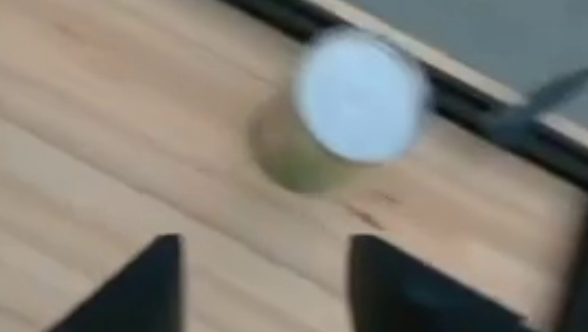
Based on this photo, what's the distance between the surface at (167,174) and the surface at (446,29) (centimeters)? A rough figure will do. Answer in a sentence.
I'd say 115 cm.
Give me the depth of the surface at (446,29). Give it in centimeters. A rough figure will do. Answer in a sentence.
The camera is 147 cm from the surface at (446,29).
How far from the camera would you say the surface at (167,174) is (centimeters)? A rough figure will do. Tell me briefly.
Looks like 42 cm.
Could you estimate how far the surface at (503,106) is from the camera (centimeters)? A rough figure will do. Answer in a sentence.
The camera is 47 cm from the surface at (503,106).
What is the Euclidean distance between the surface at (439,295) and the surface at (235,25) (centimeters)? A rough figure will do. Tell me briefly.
38 cm
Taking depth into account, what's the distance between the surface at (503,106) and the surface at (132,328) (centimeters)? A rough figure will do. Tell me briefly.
43 cm or so.
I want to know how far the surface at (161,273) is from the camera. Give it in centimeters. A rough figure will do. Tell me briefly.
Depth: 9 cm.
